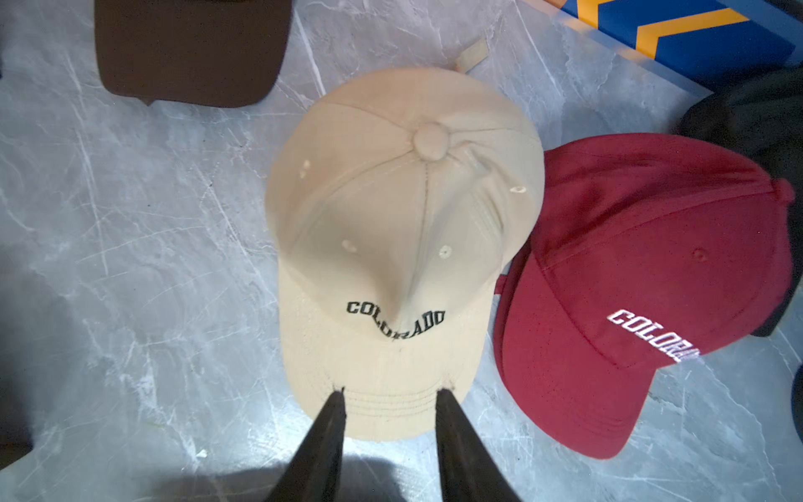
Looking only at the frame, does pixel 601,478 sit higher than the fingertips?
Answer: no
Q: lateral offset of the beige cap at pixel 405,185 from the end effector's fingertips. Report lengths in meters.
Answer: 0.006 metres right
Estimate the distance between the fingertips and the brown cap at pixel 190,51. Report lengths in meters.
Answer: 0.287 metres
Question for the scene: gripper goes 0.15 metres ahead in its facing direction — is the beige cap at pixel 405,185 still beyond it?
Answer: no
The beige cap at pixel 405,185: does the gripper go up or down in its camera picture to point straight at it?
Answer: up
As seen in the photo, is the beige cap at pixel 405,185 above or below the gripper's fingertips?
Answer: above
